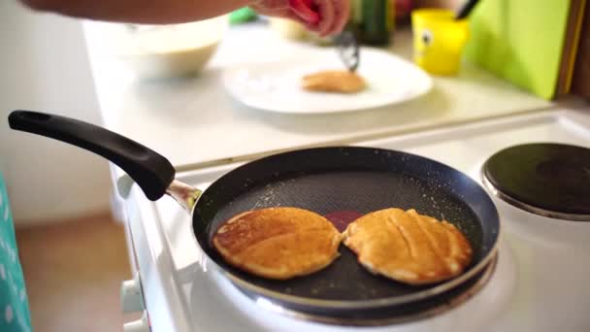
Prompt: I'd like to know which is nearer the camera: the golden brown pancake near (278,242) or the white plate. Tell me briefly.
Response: I'd say the golden brown pancake.

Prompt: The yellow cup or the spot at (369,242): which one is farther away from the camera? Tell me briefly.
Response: Probably the yellow cup.

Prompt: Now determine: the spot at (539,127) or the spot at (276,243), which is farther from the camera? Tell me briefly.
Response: Probably the spot at (539,127).

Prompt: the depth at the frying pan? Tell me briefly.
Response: The depth is 80.5 cm.

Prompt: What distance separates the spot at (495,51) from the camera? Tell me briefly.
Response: Approximately 106.8 cm.

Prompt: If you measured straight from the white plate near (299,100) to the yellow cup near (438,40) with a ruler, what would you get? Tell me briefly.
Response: Around 21.1 cm.

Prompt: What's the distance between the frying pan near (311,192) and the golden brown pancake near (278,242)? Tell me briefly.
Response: That's roughly 9.6 cm.

